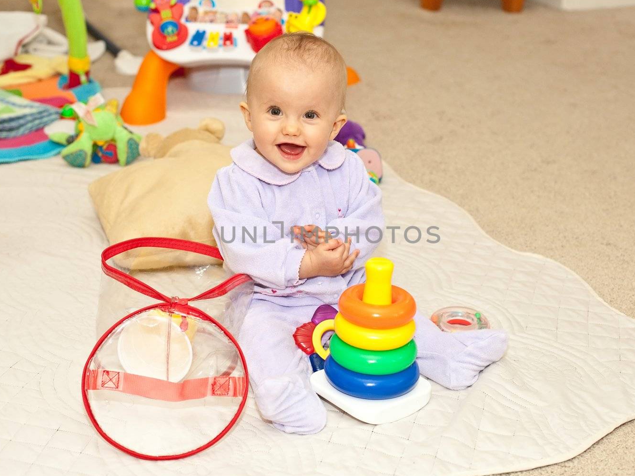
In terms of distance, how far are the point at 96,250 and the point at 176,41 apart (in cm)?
76

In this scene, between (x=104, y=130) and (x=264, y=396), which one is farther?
(x=104, y=130)

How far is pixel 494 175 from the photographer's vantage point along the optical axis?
174 cm

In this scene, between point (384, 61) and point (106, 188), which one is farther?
point (384, 61)

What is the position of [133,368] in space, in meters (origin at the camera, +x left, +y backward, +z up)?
(0.24, -1.01, -0.17)

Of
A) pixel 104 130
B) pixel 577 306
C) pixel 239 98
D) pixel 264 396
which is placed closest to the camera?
pixel 264 396

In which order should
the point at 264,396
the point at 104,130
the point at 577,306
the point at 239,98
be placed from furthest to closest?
the point at 239,98, the point at 104,130, the point at 577,306, the point at 264,396

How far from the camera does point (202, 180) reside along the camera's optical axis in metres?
1.38

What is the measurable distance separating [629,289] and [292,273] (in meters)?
0.61

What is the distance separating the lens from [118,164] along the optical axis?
1732 millimetres

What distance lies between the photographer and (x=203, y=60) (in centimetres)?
197

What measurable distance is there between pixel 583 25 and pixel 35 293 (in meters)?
2.29

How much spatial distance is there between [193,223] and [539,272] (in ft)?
1.97

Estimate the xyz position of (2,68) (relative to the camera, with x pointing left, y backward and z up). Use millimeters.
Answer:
(868, -2144, 467)

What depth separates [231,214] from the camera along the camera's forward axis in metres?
1.08

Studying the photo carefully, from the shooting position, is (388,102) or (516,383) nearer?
(516,383)

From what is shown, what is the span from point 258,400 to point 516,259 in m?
0.61

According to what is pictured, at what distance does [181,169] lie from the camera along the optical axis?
4.63ft

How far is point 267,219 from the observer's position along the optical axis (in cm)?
112

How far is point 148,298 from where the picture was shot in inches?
41.5

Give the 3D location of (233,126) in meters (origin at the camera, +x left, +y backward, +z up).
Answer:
(0.21, -1.90, 0.27)

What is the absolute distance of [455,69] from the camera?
2.40 metres

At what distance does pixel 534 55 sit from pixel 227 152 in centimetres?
142
